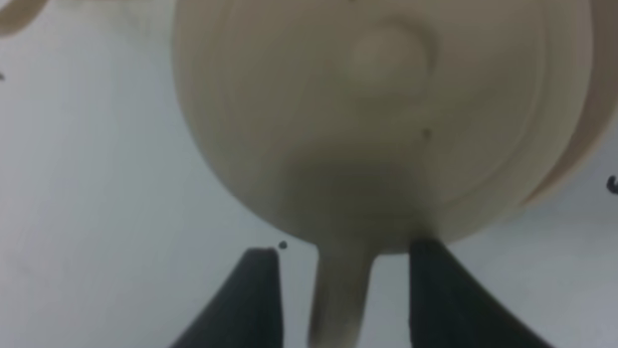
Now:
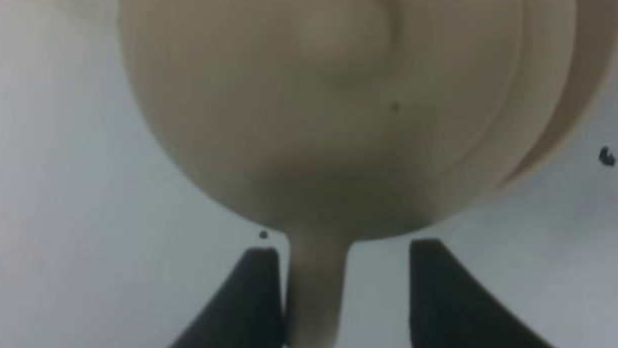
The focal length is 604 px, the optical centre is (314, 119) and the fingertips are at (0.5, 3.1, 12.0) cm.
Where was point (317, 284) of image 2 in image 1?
[339, 293]
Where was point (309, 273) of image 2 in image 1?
[336, 283]
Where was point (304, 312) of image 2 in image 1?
[329, 320]
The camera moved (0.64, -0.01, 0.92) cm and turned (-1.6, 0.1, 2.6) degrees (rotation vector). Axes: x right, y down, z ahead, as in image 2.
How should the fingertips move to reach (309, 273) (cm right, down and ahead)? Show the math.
Same point in image 1: (336, 283)
Lens distortion: small
Corrected for the turn = (336, 283) rotated by (1.6, -0.1, -2.6) degrees = (342, 264)
Parallax in x = 342 - 309 = 33 px
Pixels from centre = 342 - 314 = 28 px
Depth = (focal length * move right - pixels from centre * move ahead) / parallax = (604 * 0.64 - 28 * 0.92) / 33 = (386.56 - 25.76) / 33 = 360.8 / 33 = 10.9 cm
Right of the camera = (x - centre x) * depth / focal length = (309 - 314) * 10.9 / 604 = -0.1 cm
Down from the camera = (y - centre y) * depth / focal length = (273 - 119) * 10.9 / 604 = 2.8 cm
From the fingertips = (right, down, depth) - fingertips = (-0.1, 2.8, 10.9) - (0.5, 3.1, 12.0) = (-0.6, -0.3, -1.1) cm
Between the fingers? yes
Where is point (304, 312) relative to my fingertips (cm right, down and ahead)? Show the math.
Same point in image 1: (329, 320)
Lens distortion: small
Corrected for the turn = (329, 320) rotated by (1.6, -0.1, -2.6) degrees = (336, 301)
Parallax in x = 336 - 304 = 32 px
Pixels from centre = 336 - 314 = 22 px
Depth = (focal length * move right - pixels from centre * move ahead) / parallax = (604 * 0.64 - 22 * 0.92) / 32 = (386.56 - 20.24) / 32 = 366.32 / 32 = 11.4 cm
Right of the camera = (x - centre x) * depth / focal length = (304 - 314) * 11.4 / 604 = -0.2 cm
Down from the camera = (y - centre y) * depth / focal length = (312 - 119) * 11.4 / 604 = 3.6 cm
From the fingertips = (right, down, depth) - fingertips = (-0.2, 3.6, 11.4) - (0.5, 3.1, 12.0) = (-0.7, 0.5, -0.6) cm
Between the fingers? yes
